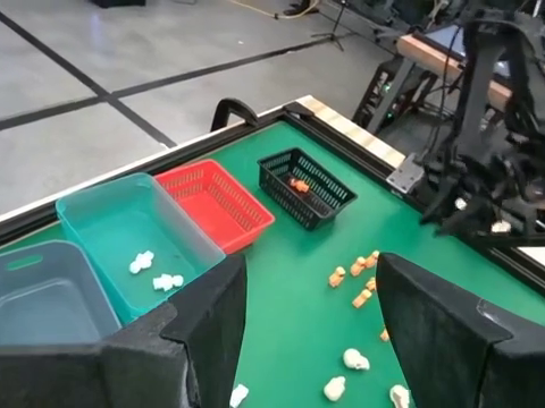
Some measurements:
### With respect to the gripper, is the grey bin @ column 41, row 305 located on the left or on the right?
Left.

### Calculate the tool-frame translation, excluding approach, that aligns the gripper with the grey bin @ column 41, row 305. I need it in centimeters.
27.1 centimeters left, 18.2 centimeters down.

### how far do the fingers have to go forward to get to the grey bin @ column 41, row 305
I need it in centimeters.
24.2 centimeters.

